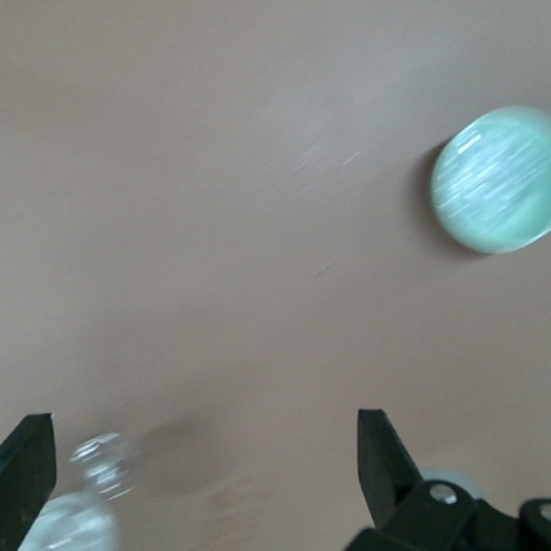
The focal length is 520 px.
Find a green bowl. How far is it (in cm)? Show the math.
Pixel: (506, 184)
Opposite edges: (470, 125), (543, 235)
Size in the image = sqrt((543 - 470)**2 + (235 - 125)**2) = 132 px
True size ~ 13.3 cm
Depth = focal length * true size / size in the image = 520 * 13.3 / 132 = 52.4 cm
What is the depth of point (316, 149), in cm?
56.1
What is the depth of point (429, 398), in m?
0.572
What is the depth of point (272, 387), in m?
0.569
